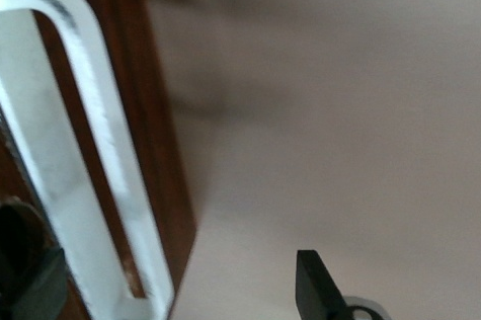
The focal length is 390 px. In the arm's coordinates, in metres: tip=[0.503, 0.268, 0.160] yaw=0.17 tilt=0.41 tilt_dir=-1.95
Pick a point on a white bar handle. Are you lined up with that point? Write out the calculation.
White bar handle: pixel (98, 136)
Going straight down, the gripper lands at: (237, 73)
Offset right in the picture ~ -0.029 m
Offset up in the picture ~ 0.046 m (measured in the arm's xy plane; from this camera angle, the point appears below the landing spot)
Picture right, in the arm's axes = (cos(yaw), sin(yaw)) = (cos(0.17), sin(0.17)) = (0.986, 0.169)
Picture up, in the arm's axes = (-sin(yaw), cos(yaw)) = (-0.169, 0.986)
Move = offset right * picture right + offset up * picture up = -0.029 * (0.986, 0.169) + 0.046 * (-0.169, 0.986) = (-0.036, 0.040) m
Goal = tip + move = (0.503, 0.268) + (-0.036, 0.040) = (0.467, 0.308) m
Length of the move = sqrt((-0.036)**2 + 0.040**2) = 0.054 m
Lined up (within 0.02 m)? 0.054 >= 0.02, so no
